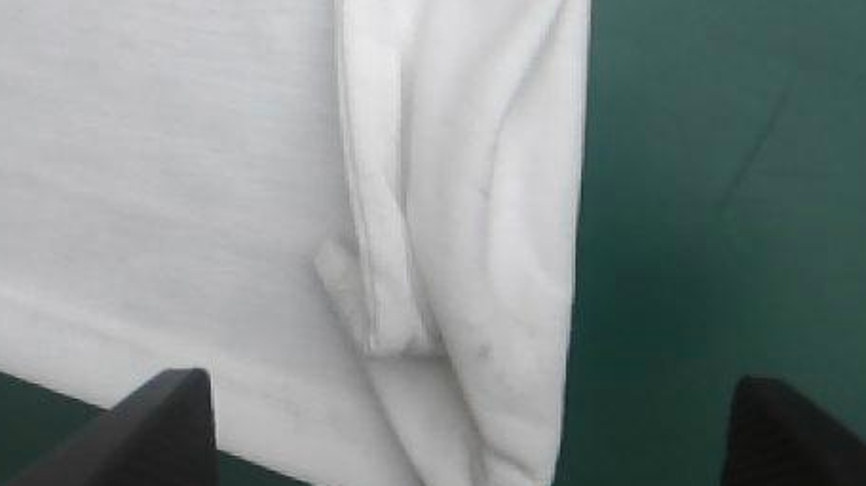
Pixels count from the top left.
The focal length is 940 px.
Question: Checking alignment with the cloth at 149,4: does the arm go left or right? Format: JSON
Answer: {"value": "left"}

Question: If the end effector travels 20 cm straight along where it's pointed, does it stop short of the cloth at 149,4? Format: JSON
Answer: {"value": false}

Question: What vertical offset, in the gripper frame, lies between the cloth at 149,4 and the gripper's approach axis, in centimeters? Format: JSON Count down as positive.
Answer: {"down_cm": -3.7}

